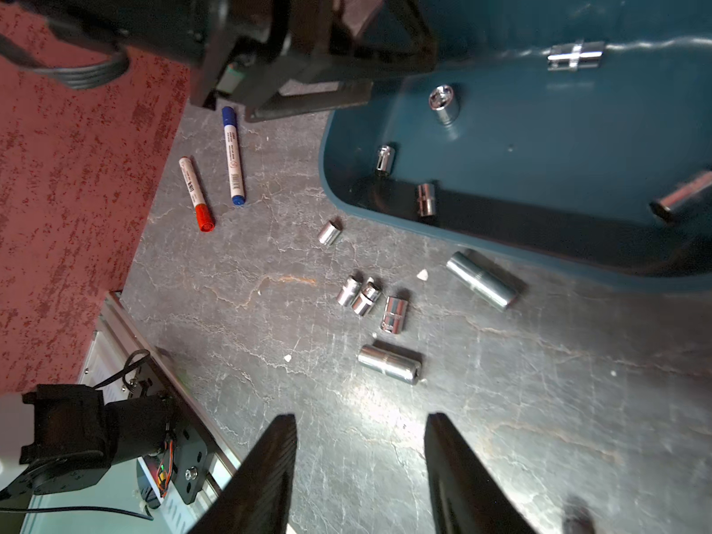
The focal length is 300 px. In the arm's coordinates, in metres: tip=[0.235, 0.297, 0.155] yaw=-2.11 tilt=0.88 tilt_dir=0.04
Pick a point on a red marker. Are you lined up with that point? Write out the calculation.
Red marker: pixel (196, 195)
Spot straight below the gripper: (468, 383)
Error right in the image ~ -0.348 m
Error up in the image ~ 0.210 m
Image right, in the arm's axes = (cos(yaw), sin(yaw)) = (cos(-2.11), sin(-2.11)) = (-0.513, -0.858)
Image up, in the arm's axes = (-sin(yaw), cos(yaw)) = (0.858, -0.513)
Move = error right * image right + error up * image up = -0.348 * (-0.513, -0.858) + 0.210 * (0.858, -0.513) = (0.359, 0.191) m
Goal = tip + move = (0.235, 0.297) + (0.359, 0.191) = (0.594, 0.488) m
Length of the move = sqrt(0.359**2 + 0.191**2) = 0.407 m
Lined up (within 0.02 m)? 0.407 >= 0.02, so no
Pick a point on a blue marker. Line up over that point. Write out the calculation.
Blue marker: pixel (231, 154)
Spot straight below the gripper: (468, 383)
Error right in the image ~ -0.274 m
Error up in the image ~ 0.246 m
Image right, in the arm's axes = (cos(yaw), sin(yaw)) = (cos(-2.11), sin(-2.11)) = (-0.513, -0.858)
Image up, in the arm's axes = (-sin(yaw), cos(yaw)) = (0.858, -0.513)
Move = error right * image right + error up * image up = -0.274 * (-0.513, -0.858) + 0.246 * (0.858, -0.513) = (0.352, 0.109) m
Goal = tip + move = (0.235, 0.297) + (0.352, 0.109) = (0.587, 0.406) m
Length of the move = sqrt(0.352**2 + 0.109**2) = 0.368 m
Lined up to begin with (within 0.02 m)? 0.368 >= 0.02, so no
